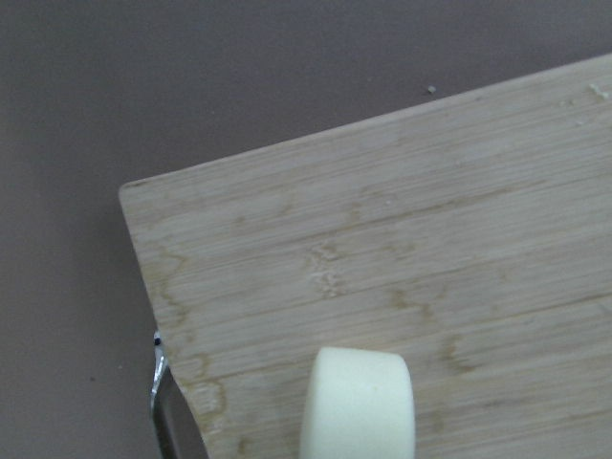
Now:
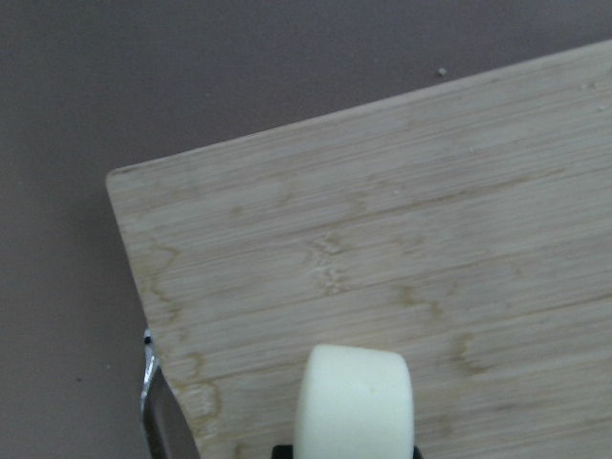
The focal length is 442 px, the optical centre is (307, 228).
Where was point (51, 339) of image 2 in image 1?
[66, 342]
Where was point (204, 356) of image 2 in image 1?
[210, 356]
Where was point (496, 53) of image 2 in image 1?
[482, 71]
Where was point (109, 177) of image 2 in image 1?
[122, 190]
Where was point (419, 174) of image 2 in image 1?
[409, 186]
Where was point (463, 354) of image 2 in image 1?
[452, 353]
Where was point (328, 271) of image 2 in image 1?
[325, 276]
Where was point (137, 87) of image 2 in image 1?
[147, 105]
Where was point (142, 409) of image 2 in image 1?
[151, 406]
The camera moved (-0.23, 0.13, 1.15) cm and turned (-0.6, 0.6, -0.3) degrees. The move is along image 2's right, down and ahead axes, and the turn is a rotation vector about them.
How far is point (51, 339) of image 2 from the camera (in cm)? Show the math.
In image 1: (66, 342)
Lens distortion: small
Without the rotation = (66, 342) rotated by (0.6, -0.6, 0.3) degrees = (60, 336)
Disparity in x = 60 − 51 = 9 px, too small to triangulate
Depth by eye ≈ 18.7 cm
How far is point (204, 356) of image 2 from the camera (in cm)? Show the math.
In image 1: (210, 356)
Lens distortion: small
Without the rotation = (210, 356) rotated by (0.6, -0.6, 0.3) degrees = (205, 351)
Disparity in y = 351 − 356 = -5 px, too small to triangulate
Depth by eye ≈ 16.2 cm
